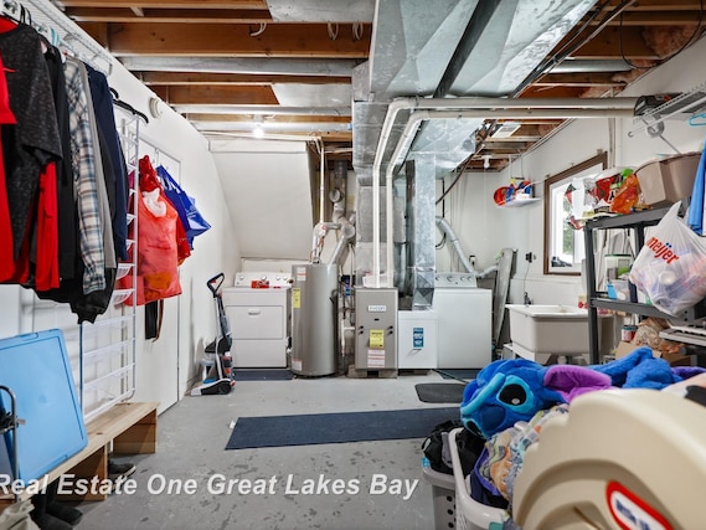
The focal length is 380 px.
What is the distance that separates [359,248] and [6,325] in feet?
10.5

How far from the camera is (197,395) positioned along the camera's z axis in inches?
128

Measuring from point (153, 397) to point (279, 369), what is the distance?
5.19 feet

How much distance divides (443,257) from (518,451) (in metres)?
4.62

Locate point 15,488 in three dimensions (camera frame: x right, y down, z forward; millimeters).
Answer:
(-1139, 754, 1290)

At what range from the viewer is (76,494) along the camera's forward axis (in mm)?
1770

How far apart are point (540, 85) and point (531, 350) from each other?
1942 millimetres

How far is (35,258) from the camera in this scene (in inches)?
45.9

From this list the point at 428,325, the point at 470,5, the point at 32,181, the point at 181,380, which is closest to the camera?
the point at 32,181

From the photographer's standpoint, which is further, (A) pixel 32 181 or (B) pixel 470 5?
(B) pixel 470 5

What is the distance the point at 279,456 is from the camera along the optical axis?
7.18ft

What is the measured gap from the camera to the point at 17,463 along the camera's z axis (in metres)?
1.34

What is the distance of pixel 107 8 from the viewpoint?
2.13m

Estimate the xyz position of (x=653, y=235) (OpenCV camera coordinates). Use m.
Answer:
(1.29, -0.13, 1.63)

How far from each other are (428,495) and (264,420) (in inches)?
53.1

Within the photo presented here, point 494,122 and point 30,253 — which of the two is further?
point 494,122

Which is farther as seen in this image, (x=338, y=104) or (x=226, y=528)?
(x=338, y=104)

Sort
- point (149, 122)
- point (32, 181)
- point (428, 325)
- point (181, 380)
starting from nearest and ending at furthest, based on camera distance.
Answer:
point (32, 181), point (149, 122), point (181, 380), point (428, 325)

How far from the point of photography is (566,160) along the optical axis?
11.7 feet

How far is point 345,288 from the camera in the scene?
4.31m

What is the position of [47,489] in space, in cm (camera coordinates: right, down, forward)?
(-131, 96, 164)

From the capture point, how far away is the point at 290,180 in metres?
4.38

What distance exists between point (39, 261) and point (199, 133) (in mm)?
2934
